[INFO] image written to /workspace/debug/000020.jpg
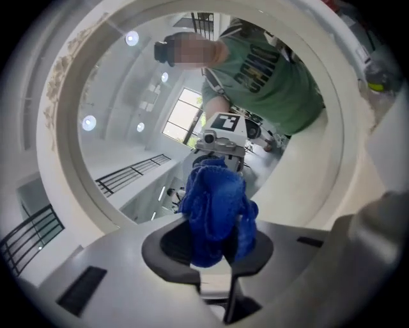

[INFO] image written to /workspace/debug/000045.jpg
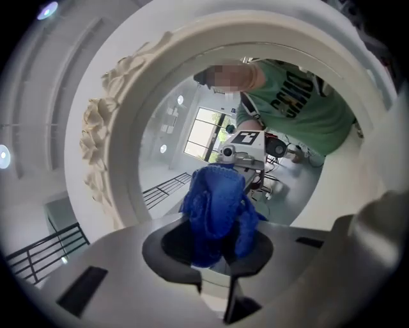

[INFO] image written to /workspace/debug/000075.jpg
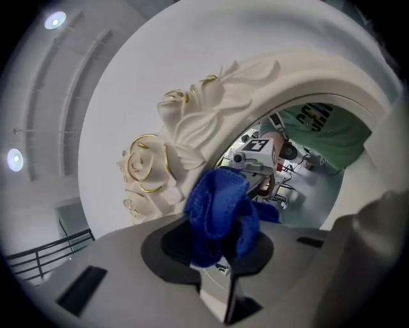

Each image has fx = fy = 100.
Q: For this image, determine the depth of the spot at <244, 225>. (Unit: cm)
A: roughly 6.8 cm
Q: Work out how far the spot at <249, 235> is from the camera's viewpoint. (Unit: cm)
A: roughly 6.1 cm
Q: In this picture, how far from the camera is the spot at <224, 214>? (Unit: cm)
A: roughly 8.1 cm
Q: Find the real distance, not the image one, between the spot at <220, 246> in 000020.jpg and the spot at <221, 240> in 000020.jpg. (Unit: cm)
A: roughly 0.9 cm
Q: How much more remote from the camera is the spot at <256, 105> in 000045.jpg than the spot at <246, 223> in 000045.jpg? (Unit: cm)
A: roughly 35.0 cm
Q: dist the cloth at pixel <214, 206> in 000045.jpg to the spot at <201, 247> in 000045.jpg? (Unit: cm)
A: roughly 5.2 cm
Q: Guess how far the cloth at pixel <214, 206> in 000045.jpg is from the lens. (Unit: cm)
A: roughly 8.9 cm
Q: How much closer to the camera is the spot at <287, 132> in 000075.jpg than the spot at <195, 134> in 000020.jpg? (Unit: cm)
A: 412.6 cm
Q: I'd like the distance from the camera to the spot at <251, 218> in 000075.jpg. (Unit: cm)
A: roughly 7.3 cm
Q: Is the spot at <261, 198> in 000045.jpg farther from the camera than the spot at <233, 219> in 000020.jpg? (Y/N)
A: Y
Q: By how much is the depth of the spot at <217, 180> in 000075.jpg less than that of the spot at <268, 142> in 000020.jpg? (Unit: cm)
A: 177.1 cm
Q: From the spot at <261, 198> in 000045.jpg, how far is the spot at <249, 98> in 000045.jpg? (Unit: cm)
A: roughly 212.1 cm
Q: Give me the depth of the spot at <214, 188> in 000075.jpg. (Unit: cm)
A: roughly 9.4 cm
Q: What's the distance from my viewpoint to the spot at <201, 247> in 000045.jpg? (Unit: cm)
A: roughly 8.6 cm
